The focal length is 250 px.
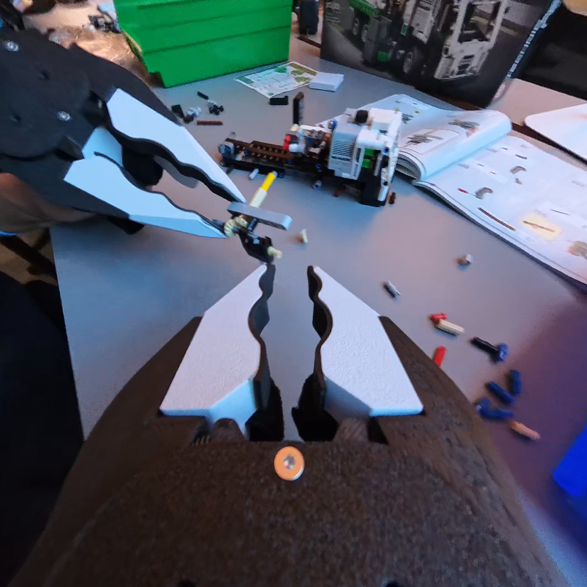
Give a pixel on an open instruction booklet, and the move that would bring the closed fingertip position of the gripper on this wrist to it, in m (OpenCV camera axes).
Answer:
[508, 178], offset (0.248, -0.118, 0.131)

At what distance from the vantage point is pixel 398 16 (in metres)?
0.395

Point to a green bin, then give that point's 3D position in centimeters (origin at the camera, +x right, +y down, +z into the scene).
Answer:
(206, 38), at (-15.1, -44.3, 42.7)

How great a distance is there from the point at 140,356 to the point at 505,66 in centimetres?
57.4

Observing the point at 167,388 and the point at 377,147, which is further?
the point at 377,147

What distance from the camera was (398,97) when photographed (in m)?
0.408

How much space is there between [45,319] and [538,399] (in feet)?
1.419

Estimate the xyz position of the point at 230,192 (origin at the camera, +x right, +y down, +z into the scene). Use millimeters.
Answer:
(-46, -73, 178)

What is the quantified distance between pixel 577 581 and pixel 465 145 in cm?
37.0

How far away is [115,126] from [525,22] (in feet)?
1.625

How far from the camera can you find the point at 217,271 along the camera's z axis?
227mm

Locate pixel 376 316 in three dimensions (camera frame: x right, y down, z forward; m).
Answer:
(0.032, 0.009, 0.094)

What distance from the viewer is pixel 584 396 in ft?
0.536

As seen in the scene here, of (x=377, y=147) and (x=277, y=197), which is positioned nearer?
(x=377, y=147)

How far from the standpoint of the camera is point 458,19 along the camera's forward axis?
0.350m

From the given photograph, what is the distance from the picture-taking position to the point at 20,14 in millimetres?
821

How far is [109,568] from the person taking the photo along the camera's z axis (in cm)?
3.8

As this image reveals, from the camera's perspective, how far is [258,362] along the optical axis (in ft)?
0.249
